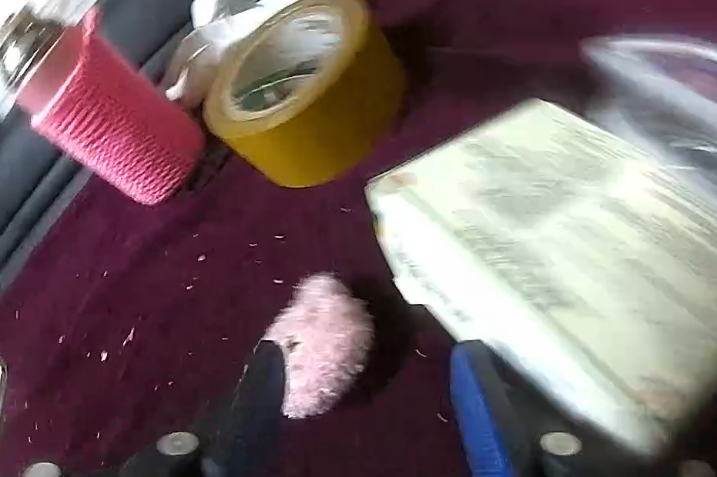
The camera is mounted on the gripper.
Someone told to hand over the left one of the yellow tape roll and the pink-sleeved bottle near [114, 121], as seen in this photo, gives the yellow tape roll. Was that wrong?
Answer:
Yes.
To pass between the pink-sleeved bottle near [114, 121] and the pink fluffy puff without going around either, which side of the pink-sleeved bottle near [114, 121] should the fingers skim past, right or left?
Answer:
Right.
